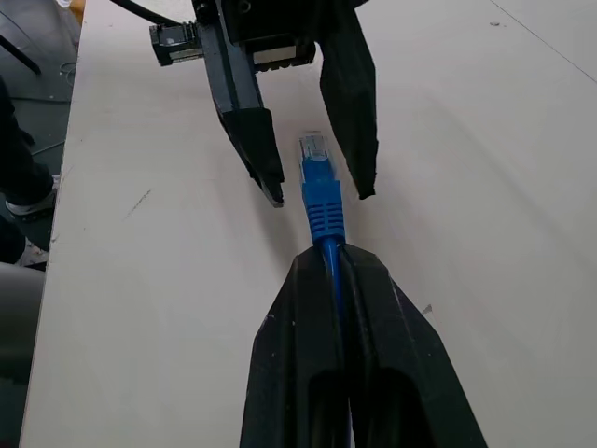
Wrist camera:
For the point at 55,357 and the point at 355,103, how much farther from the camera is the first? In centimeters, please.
by 2.8 centimeters
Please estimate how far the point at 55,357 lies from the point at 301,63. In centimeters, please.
I get 16.3 centimeters.
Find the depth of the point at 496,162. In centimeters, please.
Around 22.5 centimeters.
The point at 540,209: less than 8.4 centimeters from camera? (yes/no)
no
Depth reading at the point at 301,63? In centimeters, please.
Estimated at 16.2 centimeters.
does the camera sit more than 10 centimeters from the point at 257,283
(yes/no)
yes
